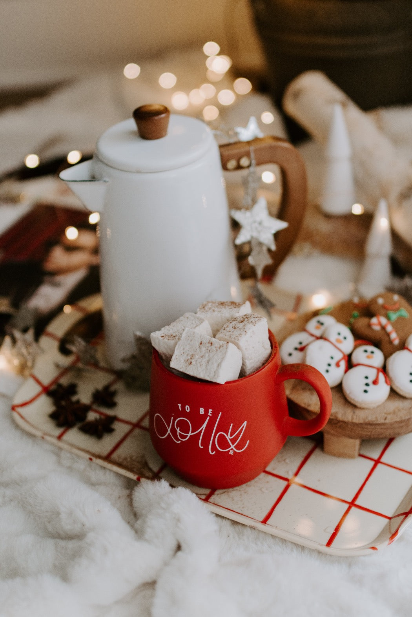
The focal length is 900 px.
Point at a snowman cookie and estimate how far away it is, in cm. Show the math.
Location: (367, 378)
Edges: (364, 406), (369, 345)
Size in pixels = sqrt((369 - 364)^2 + (406 - 345)^2) = 61 px
Physical size: about 4.6 cm
Distance from the camera = focal length * physical size / size in pixels = 900 * 4.6 / 61 = 67.9 cm
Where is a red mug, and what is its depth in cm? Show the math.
Location: (228, 420)
Edges: (150, 436), (330, 398)
Size in pixels = sqrt((330 - 150)^2 + (436 - 398)^2) = 184 px
Physical size: about 13.1 cm
Distance from the camera = focal length * physical size / size in pixels = 900 * 13.1 / 184 = 64.1 cm
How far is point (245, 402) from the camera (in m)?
0.62
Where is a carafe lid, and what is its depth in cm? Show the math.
Location: (154, 144)
Edges: (95, 148), (212, 134)
Size in pixels = sqrt((212 - 95)^2 + (148 - 134)^2) = 118 px
Physical size: about 8.8 cm
Distance from the camera = focal length * physical size / size in pixels = 900 * 8.8 / 118 = 67.1 cm
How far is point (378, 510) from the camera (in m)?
0.65
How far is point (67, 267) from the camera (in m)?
0.97
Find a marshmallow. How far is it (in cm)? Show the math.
Location: (206, 358)
Edges: (175, 348), (240, 368)
Size in pixels = sqrt((240 - 175)^2 + (368 - 348)^2) = 68 px
Physical size: about 4.7 cm
Distance from the camera = focal length * physical size / size in pixels = 900 * 4.7 / 68 = 62.2 cm
